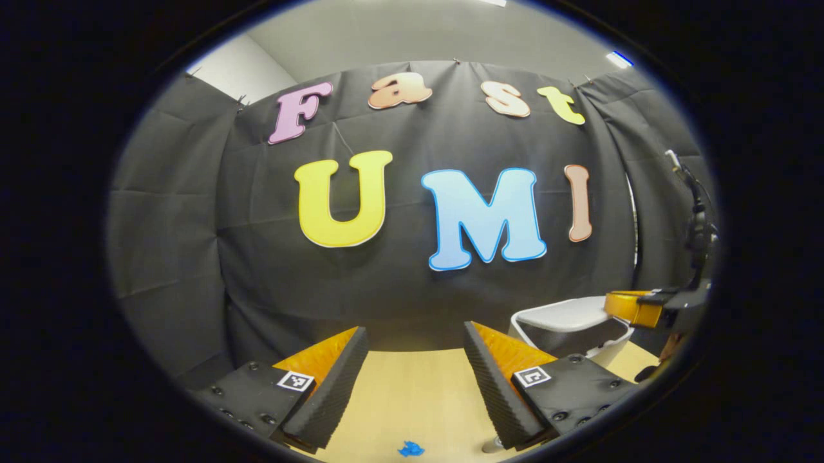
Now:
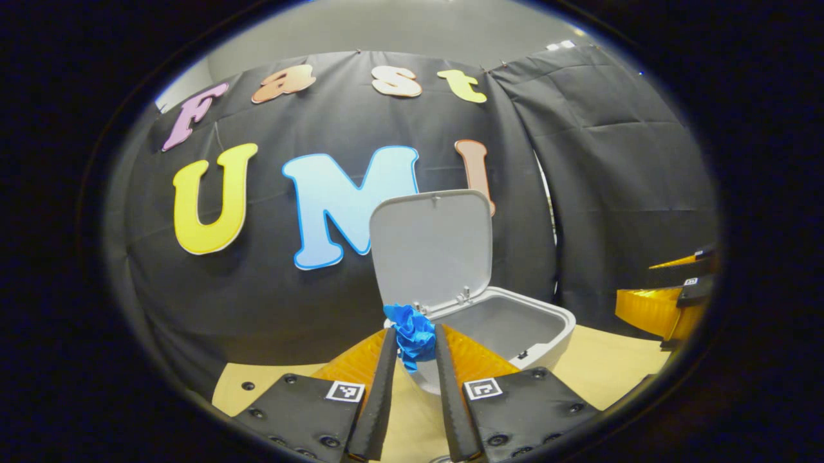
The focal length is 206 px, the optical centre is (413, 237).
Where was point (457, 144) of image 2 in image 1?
[566, 169]
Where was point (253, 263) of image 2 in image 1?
[385, 261]
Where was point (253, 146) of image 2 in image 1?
[388, 154]
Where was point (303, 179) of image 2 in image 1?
[441, 191]
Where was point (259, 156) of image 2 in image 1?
[393, 164]
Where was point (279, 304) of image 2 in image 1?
[403, 297]
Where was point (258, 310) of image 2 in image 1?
[379, 301]
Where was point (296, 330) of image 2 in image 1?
[410, 321]
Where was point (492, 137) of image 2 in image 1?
[592, 160]
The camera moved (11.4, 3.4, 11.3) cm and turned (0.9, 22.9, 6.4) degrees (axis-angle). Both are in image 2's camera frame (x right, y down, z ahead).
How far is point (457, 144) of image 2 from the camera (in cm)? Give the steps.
Match in image 1: (566, 169)
Lens distortion: too large to triangulate
Estimated depth ≈ 65.5 cm
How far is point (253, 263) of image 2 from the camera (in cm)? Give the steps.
Match in image 1: (385, 261)
Lens distortion: too large to triangulate
Estimated depth ≈ 41.5 cm
